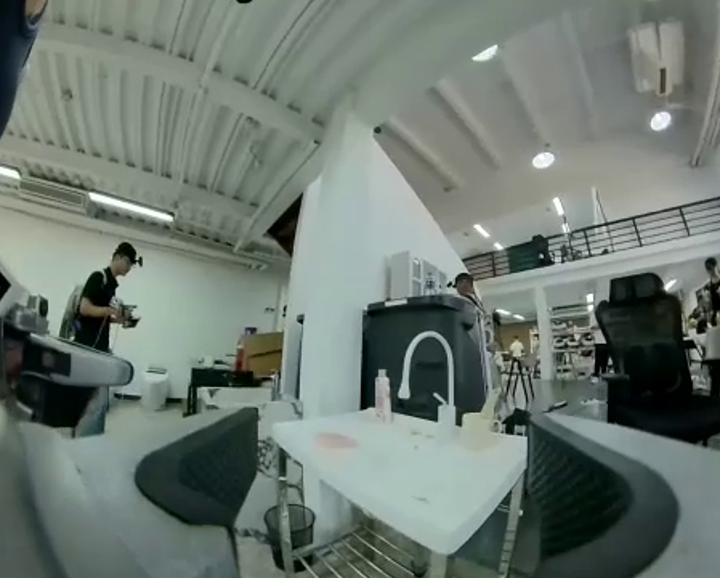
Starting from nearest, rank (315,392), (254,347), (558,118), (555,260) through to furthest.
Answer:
(315,392), (254,347), (558,118), (555,260)

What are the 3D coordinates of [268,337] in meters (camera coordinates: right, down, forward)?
(-0.862, 0.452, 2.216)

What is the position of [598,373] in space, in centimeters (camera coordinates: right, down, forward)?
(455.9, 162.5, 320.6)

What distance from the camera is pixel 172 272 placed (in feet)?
11.900

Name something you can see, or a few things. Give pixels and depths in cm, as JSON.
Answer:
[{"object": "table", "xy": [427, 477], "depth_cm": 42.1}, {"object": "cup", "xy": [478, 423], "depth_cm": 57.9}]

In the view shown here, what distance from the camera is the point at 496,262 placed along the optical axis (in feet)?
18.902

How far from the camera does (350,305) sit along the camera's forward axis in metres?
1.249

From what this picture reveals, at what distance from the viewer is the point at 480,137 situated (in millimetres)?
4779

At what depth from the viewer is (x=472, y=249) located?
21.802 feet

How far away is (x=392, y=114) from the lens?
1476 millimetres

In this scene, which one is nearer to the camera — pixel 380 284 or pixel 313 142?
pixel 313 142

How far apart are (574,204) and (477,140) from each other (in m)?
2.927

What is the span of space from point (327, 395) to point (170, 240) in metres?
3.957

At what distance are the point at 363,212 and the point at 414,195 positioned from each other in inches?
95.16

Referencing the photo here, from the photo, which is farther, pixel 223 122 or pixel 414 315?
pixel 223 122

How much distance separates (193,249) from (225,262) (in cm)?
62.7

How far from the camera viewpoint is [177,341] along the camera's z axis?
3.467 metres

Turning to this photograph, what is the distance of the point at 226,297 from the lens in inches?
161.43
